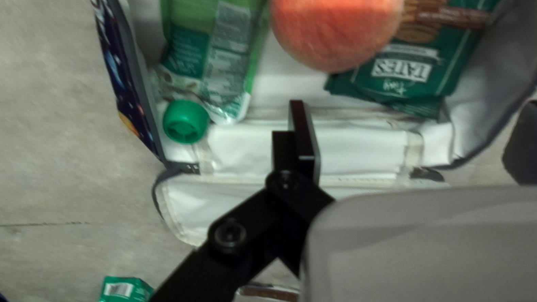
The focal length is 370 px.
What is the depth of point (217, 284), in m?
0.087
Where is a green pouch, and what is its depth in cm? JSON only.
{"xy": [210, 36], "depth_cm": 23.3}
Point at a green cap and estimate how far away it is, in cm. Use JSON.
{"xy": [185, 121], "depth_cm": 24.3}
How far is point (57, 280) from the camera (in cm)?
55.4
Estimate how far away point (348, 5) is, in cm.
17.3
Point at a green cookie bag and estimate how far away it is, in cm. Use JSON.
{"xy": [429, 51], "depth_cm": 23.7}
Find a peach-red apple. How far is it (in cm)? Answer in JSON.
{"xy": [337, 10], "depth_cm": 17.5}
